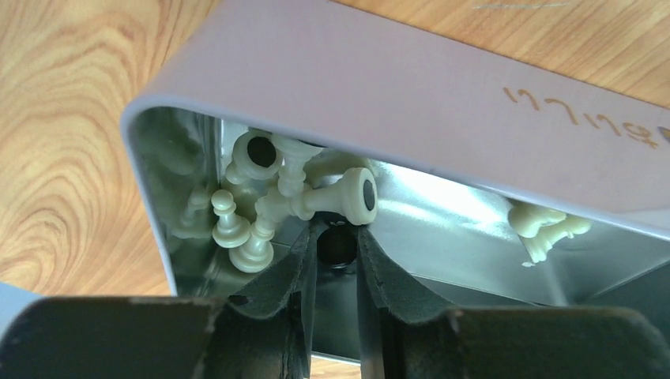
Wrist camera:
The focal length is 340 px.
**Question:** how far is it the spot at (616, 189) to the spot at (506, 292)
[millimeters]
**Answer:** 134 millimeters

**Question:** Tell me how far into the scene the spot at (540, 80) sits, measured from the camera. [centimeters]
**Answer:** 8.5 centimeters

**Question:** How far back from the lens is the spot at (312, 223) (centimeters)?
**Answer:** 13.7 centimeters

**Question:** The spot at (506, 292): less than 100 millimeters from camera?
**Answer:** No

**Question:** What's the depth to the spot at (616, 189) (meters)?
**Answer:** 0.064 meters

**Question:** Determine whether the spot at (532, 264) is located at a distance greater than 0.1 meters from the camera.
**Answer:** Yes

